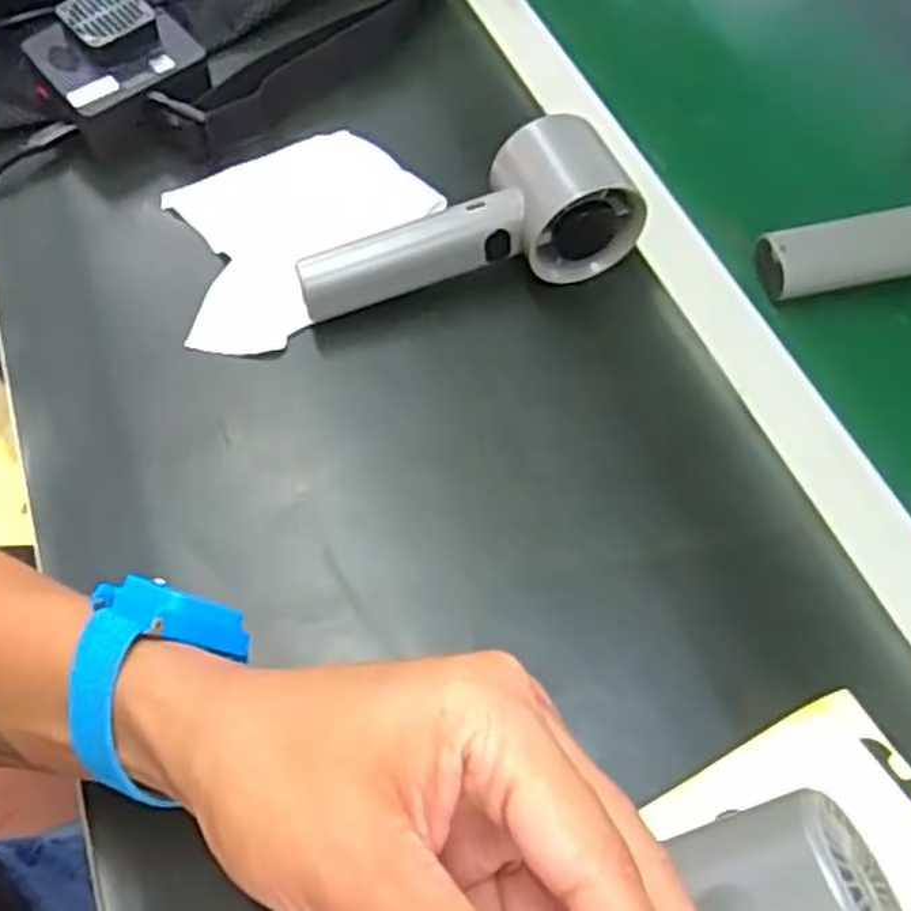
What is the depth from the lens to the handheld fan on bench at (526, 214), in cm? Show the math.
Edge pixels: (316, 323), (607, 146)
Actual size across the line of sight ≈ 15.9 cm
Apparent size = √((607 − 316)² + (323 − 146)²) = 341 px
Focal length ≈ 920 px
Distance from the camera = focal length × actual size ÷ apparent size = 920 × 15.9 ÷ 341 = 42.9 cm
